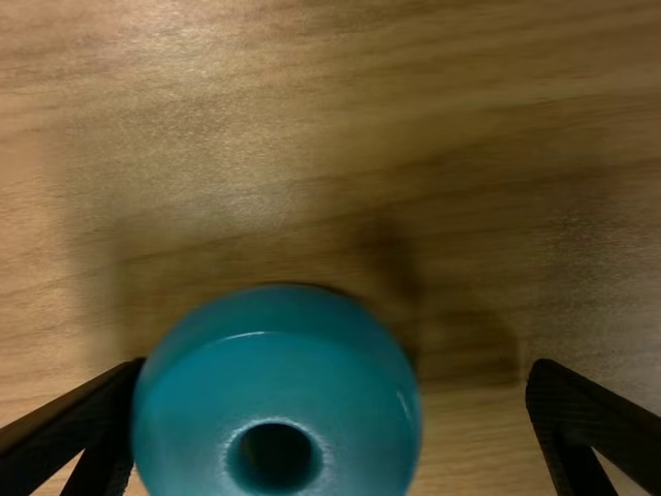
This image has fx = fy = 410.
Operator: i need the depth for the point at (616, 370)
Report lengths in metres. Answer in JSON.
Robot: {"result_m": 0.097}
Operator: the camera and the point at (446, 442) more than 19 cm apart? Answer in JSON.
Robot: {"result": false}
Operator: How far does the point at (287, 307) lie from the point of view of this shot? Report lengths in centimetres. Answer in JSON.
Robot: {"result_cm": 7.8}
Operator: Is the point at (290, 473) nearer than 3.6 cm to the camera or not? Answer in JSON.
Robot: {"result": false}
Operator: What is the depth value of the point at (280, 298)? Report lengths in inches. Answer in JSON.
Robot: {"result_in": 3.2}
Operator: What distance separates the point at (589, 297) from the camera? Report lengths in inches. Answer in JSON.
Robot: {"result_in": 3.6}
